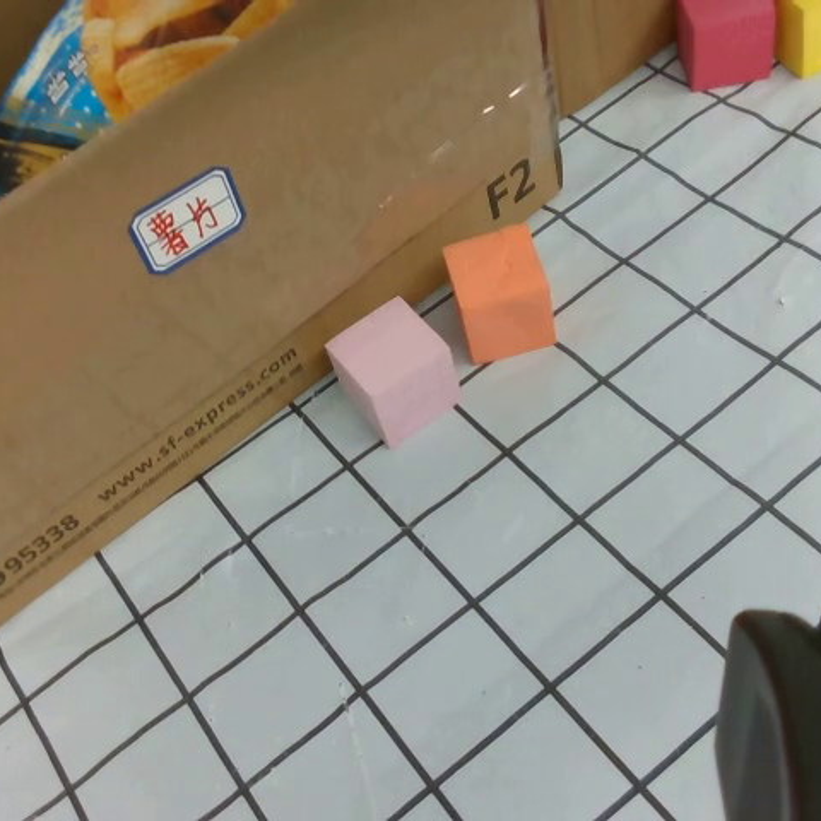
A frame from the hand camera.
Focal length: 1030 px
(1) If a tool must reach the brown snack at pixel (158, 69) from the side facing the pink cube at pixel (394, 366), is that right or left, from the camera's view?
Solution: right
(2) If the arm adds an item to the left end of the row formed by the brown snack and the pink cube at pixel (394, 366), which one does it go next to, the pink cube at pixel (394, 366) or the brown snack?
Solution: the brown snack
